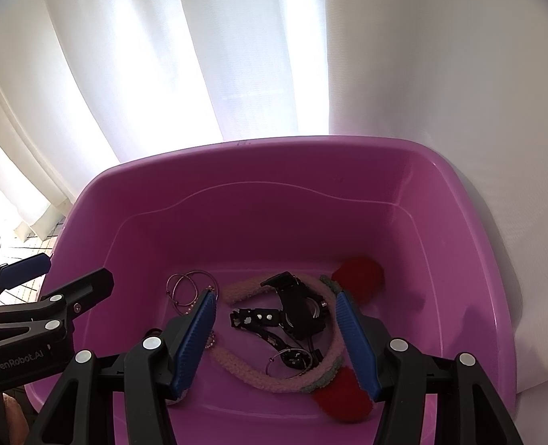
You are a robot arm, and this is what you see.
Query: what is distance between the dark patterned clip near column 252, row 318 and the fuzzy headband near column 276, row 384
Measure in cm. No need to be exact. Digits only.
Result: 8
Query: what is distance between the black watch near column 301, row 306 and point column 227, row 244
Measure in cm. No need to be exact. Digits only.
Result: 12
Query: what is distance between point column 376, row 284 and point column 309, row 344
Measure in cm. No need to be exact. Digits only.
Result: 11
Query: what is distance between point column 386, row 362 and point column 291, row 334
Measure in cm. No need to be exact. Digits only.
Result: 21
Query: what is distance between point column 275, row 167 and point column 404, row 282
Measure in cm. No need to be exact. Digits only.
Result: 17
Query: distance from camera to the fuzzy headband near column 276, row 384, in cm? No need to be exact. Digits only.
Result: 22
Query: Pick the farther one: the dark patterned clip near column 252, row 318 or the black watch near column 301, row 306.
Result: dark patterned clip
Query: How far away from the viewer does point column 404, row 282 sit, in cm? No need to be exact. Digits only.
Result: 22
